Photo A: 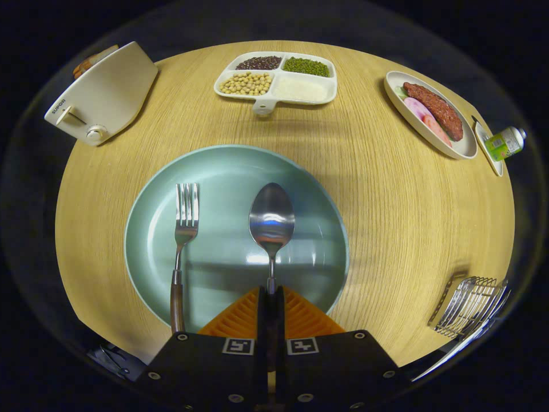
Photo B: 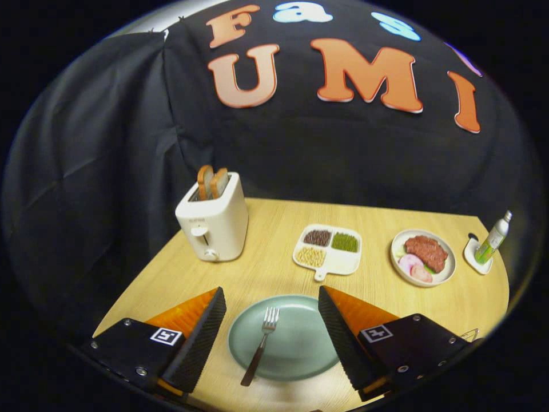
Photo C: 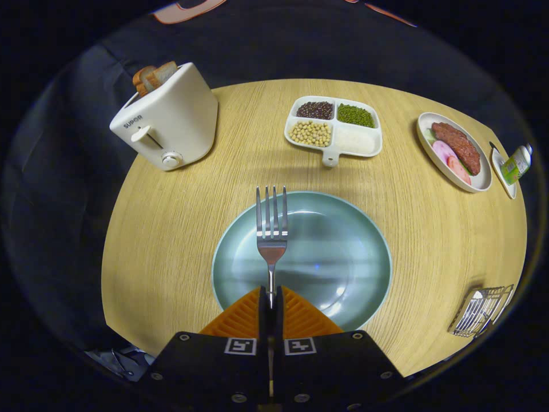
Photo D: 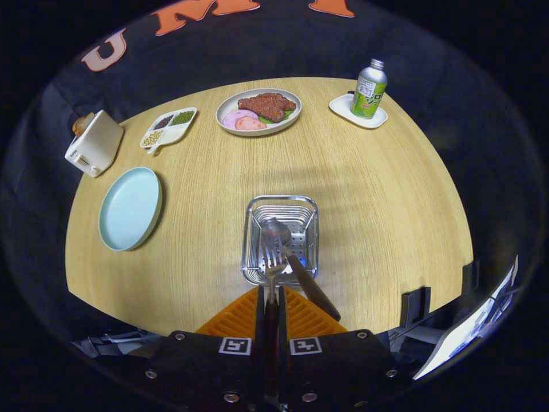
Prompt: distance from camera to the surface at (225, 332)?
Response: 2.8 inches

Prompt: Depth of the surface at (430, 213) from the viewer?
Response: 10.6 inches

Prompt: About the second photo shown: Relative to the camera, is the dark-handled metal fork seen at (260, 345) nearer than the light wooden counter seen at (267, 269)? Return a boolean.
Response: True

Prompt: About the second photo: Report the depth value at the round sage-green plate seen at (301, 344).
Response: 9.2 inches

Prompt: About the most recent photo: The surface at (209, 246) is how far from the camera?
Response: 11.3 inches

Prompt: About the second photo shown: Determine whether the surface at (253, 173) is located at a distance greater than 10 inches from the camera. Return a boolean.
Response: True

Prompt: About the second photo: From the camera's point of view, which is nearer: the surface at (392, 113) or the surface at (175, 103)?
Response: The surface at (392, 113)

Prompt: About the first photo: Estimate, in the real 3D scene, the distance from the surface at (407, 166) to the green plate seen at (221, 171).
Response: 8.5 inches

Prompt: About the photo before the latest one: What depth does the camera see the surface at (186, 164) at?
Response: 12.2 inches

